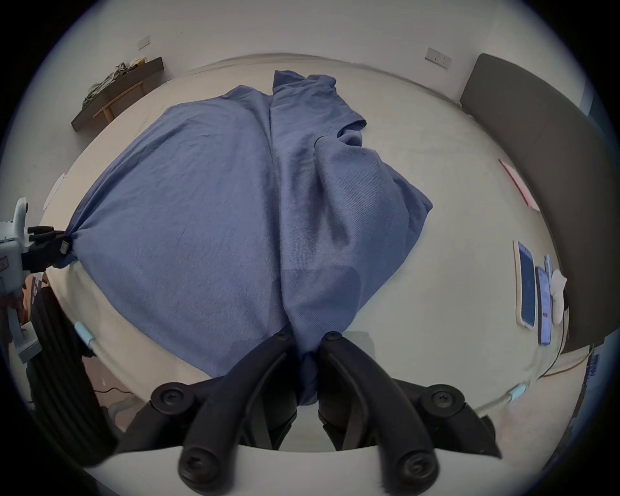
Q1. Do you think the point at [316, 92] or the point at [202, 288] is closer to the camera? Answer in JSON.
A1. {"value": "point at [202, 288]"}

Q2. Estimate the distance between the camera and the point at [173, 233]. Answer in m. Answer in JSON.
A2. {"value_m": 0.159}

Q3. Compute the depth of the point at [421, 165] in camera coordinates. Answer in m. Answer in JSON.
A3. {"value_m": 0.241}

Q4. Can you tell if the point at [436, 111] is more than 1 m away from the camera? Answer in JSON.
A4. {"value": false}

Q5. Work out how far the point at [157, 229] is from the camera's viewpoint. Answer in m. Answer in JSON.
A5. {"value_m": 0.160}

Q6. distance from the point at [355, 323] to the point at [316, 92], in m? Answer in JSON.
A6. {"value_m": 0.377}

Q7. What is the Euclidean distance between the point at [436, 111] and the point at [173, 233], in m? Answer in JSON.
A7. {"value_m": 0.797}

